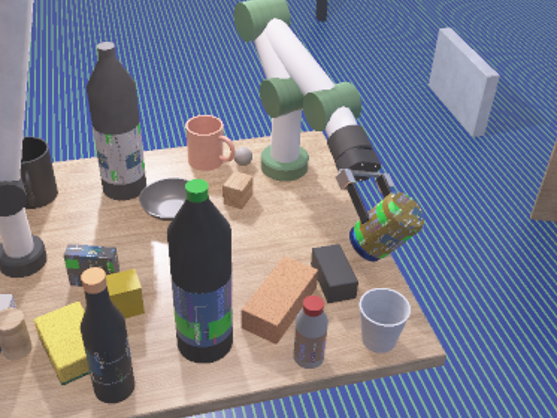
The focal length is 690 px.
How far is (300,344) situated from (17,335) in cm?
42.1

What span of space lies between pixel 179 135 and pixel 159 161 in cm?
127.8

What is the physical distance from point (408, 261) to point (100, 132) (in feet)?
4.059

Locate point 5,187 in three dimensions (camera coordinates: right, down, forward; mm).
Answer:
(-425, -34, 1066)

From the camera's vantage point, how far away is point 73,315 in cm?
106.9

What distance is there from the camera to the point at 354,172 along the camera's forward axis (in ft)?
4.000

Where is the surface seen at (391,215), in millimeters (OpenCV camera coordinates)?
(185, 11, 1128)

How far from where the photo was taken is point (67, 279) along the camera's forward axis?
1.183m

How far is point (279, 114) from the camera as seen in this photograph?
1.307 m

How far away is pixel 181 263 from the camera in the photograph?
928 millimetres

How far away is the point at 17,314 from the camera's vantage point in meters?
1.028

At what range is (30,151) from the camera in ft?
4.392

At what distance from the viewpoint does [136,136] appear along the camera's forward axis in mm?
1285

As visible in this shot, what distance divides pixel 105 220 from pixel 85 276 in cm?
44.7

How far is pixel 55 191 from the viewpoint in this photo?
134.7cm

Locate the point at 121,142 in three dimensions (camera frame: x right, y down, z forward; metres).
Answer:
(-0.289, -0.123, 1.266)
